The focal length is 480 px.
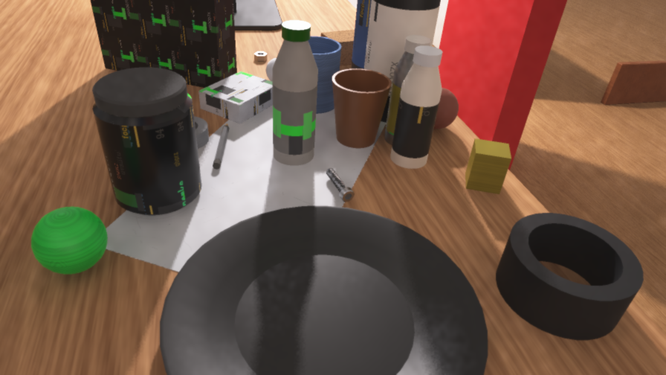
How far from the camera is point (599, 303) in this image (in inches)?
14.49

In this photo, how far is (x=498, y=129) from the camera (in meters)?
1.78

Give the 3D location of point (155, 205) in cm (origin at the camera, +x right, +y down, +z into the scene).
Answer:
(-17.3, 1.8, 47.1)

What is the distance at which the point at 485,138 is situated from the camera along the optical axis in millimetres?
1844

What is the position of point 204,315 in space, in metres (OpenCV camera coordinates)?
(-0.100, 0.100, 0.375)

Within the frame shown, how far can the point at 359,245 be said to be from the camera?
45.5 cm

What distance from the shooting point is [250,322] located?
1.251 feet

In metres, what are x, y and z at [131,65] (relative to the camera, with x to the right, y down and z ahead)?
(-0.313, -0.188, 0.747)

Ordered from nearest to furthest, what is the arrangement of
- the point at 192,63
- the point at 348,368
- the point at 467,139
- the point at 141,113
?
the point at 348,368
the point at 141,113
the point at 467,139
the point at 192,63

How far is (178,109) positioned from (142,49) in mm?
347

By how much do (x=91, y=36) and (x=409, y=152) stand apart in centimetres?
65.2

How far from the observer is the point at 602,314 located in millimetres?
376

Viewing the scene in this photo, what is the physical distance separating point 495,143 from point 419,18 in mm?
182

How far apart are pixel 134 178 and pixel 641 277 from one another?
0.45 meters

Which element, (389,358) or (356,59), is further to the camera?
(356,59)

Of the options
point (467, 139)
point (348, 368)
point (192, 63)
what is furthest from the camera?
point (192, 63)

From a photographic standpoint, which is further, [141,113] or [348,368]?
[141,113]

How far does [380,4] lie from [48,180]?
1.426ft

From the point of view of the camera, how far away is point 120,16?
70.3cm

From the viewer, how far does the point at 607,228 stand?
5.838ft

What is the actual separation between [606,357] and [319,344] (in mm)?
228

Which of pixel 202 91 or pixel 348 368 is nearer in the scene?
pixel 348 368

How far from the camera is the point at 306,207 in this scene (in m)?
0.48
